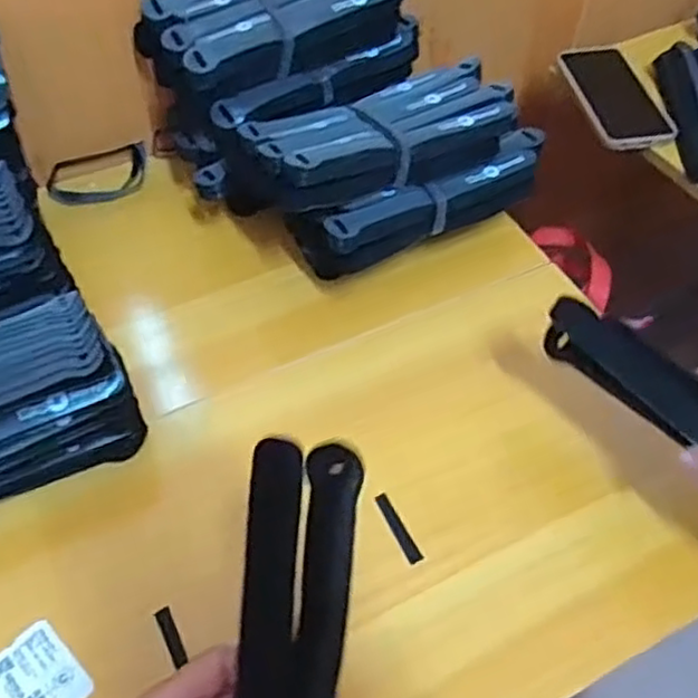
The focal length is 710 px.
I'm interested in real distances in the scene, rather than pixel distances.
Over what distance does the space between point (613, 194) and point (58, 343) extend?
0.747m

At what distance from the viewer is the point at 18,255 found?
0.519 metres

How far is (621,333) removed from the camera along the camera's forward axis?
0.478 meters

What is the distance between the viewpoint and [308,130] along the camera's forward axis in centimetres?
58.0

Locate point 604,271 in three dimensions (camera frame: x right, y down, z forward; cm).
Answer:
(31.8, -9.6, 89.2)

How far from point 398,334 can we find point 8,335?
0.280 meters

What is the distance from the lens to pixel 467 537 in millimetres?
525

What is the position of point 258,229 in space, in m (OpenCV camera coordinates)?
(-0.083, -0.110, 0.658)

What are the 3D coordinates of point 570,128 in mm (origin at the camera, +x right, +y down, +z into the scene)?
(287, -285, 933)

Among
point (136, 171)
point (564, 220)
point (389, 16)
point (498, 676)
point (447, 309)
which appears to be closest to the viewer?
point (498, 676)

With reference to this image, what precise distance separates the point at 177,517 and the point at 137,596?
0.208ft

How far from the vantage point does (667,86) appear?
2.615ft

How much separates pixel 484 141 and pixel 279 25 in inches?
7.59

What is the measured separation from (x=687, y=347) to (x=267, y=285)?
24.92 inches

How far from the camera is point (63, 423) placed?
1.539 feet

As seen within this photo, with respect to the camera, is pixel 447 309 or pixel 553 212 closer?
pixel 447 309

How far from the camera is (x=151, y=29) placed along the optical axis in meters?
0.606

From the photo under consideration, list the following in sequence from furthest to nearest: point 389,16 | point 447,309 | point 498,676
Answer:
point 389,16 > point 447,309 > point 498,676

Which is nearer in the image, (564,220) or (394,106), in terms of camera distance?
(394,106)

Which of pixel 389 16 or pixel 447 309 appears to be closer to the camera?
pixel 447 309

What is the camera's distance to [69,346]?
1.498 feet

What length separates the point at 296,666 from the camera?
31.3 cm

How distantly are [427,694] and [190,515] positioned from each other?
218mm
